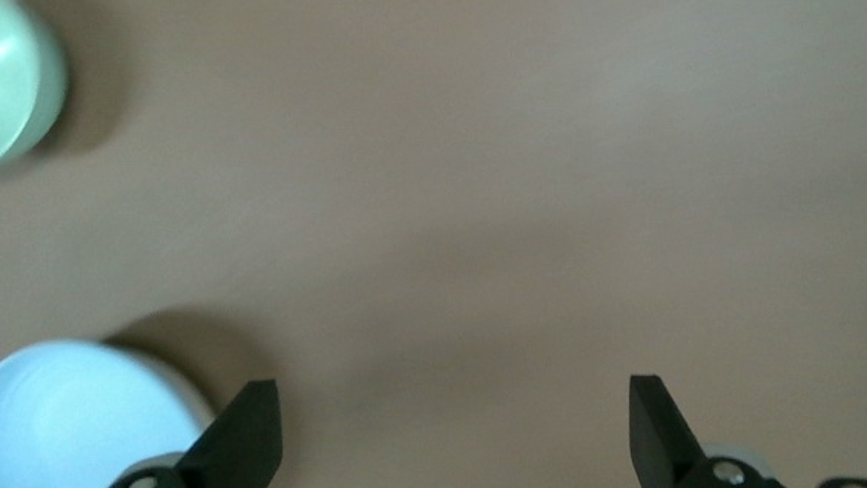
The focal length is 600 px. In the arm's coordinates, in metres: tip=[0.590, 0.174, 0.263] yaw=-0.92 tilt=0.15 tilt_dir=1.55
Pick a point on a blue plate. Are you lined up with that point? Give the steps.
Blue plate: pixel (75, 421)
Where the gripper would land: (522, 247)
Gap right in the image ≈ -0.320 m
Gap up in the image ≈ -0.118 m
Image right, in the arm's axes = (cos(yaw), sin(yaw)) = (cos(-0.92), sin(-0.92)) = (0.606, -0.796)
Image up, in the arm's axes = (-sin(yaw), cos(yaw)) = (0.796, 0.606)
Move = gap right × image right + gap up × image up = -0.320 × (0.606, -0.796) + (-0.118) × (0.796, 0.606) = (-0.288, 0.183) m
Goal = tip + move = (0.590, 0.174) + (-0.288, 0.183) = (0.302, 0.357) m
Distance to move = √((-0.288)² + 0.183²) = 0.341 m
Lined up (within 0.02 m)? 0.341 ≥ 0.02, so no
